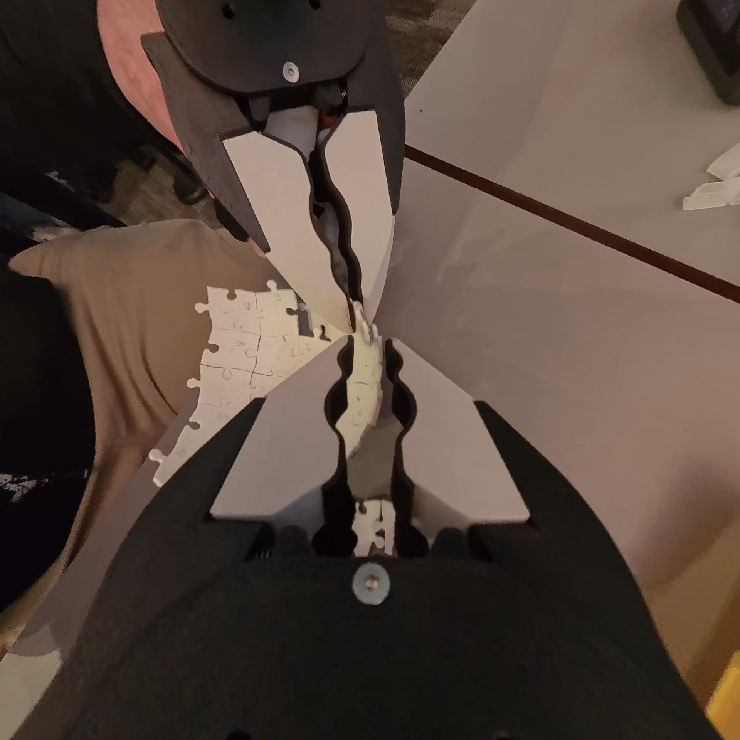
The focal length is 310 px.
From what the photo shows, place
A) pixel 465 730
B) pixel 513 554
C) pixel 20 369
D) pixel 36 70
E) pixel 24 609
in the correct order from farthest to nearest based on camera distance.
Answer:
1. pixel 24 609
2. pixel 20 369
3. pixel 36 70
4. pixel 513 554
5. pixel 465 730

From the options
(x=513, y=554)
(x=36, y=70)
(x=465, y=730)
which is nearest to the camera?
(x=465, y=730)

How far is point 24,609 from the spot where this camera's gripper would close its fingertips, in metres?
0.400

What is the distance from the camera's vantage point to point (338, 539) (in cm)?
17.5

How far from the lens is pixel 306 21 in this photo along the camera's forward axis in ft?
0.362

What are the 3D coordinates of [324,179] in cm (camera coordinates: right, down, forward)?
(-2.0, -8.3, 13.5)

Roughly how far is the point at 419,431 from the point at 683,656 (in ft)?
0.491

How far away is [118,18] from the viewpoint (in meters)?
0.128

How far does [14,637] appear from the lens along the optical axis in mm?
272

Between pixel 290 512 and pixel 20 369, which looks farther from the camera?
pixel 20 369

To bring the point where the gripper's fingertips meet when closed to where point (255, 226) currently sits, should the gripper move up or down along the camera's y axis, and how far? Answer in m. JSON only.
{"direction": "up", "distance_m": 0.044}

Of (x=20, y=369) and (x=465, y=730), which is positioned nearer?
(x=465, y=730)

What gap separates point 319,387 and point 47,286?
0.343 metres

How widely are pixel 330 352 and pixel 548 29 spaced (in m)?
0.261

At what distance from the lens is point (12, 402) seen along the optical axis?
231 millimetres

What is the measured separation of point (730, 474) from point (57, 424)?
0.426 m

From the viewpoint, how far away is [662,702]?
4.2cm

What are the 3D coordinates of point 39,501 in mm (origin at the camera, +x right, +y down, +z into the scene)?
(-262, 104, 246)

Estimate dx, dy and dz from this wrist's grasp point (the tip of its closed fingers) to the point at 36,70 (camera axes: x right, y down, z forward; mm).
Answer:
(-174, -140, 8)

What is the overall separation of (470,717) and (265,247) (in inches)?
5.68

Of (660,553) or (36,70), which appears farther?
(36,70)

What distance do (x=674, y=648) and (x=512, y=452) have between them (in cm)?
13.1

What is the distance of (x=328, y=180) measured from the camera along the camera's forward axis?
133 mm

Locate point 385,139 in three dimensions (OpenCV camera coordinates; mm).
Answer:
(7, -100, 134)

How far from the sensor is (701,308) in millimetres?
139

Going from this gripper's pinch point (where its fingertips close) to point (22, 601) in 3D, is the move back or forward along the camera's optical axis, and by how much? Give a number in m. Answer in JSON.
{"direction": "forward", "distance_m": 0.123}

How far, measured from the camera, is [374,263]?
150 millimetres
